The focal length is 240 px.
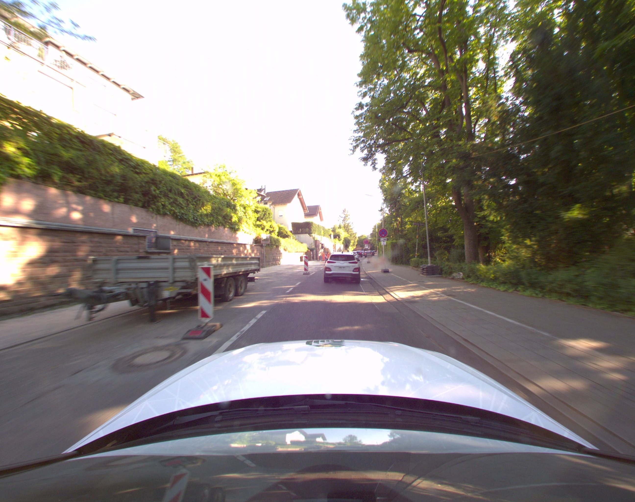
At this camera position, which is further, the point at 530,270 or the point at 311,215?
the point at 311,215

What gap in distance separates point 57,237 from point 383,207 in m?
28.2

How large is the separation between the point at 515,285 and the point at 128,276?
35.2 ft

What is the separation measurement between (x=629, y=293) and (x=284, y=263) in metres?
28.8

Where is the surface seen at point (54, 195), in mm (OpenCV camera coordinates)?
(-8352, -1656, 7434)

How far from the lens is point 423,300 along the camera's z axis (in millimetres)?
6907

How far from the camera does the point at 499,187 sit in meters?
7.71

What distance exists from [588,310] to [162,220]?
15.6 meters

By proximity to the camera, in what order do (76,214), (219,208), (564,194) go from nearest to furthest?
(564,194)
(76,214)
(219,208)

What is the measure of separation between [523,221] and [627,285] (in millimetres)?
3233

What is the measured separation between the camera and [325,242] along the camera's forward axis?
53.5 meters

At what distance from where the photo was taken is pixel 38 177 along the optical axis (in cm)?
705

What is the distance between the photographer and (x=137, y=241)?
9.73 meters

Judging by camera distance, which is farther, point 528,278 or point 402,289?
point 402,289

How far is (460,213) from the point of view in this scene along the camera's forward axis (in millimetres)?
13053

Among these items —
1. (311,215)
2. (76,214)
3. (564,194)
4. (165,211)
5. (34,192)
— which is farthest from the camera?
(311,215)

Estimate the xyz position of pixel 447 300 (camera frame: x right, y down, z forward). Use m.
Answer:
(3.51, 1.39, 6.64)

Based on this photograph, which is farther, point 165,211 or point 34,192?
point 165,211

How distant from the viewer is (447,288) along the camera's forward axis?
27.8 ft

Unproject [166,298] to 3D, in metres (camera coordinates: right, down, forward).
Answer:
(-3.65, 1.12, 5.57)

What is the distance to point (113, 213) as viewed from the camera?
9.37 metres

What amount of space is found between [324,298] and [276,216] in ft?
143

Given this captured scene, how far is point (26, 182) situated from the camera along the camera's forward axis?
265 inches
